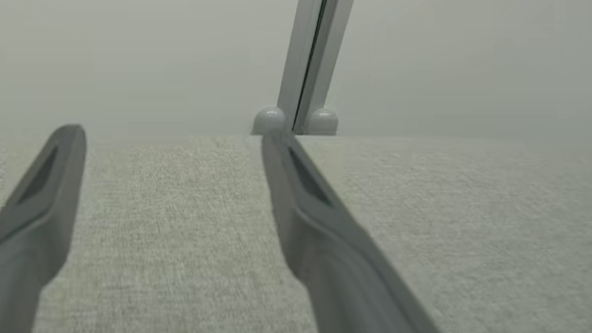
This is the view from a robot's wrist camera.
The spot at (x=179, y=127) is at a depth of 56 cm.
From the lens, the spot at (x=576, y=166) is about 32 cm away.
The spot at (x=174, y=127) sits 56 cm from the camera.
The spot at (x=382, y=180) lies at roughly 26 cm from the camera.
The spot at (x=344, y=36) lies at roughly 57 cm from the camera.
A string stretched from the spot at (x=500, y=191) to the spot at (x=201, y=247) would measure 16 cm.
